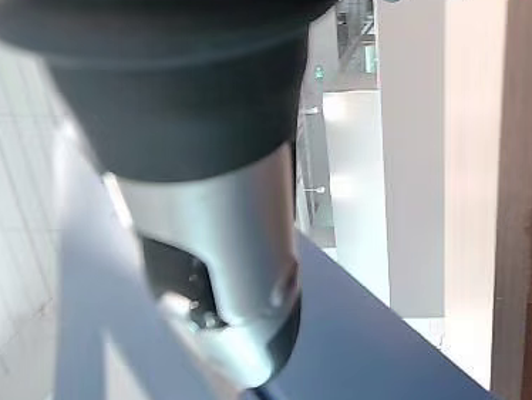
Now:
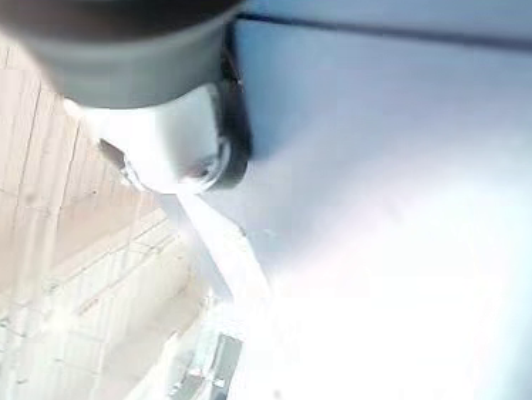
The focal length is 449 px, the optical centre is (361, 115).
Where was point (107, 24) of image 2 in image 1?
moved
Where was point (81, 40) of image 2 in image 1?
moved
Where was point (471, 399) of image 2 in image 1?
out of view
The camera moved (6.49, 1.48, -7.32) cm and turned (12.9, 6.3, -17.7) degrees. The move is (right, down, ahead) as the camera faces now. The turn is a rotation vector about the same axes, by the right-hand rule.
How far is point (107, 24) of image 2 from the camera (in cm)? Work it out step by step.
In image 1: it moved, so can't triangulate
Depth by eye ≈ 6.5 cm
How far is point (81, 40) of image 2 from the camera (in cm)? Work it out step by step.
In image 1: it moved, so can't triangulate
Depth by eye ≈ 6.5 cm
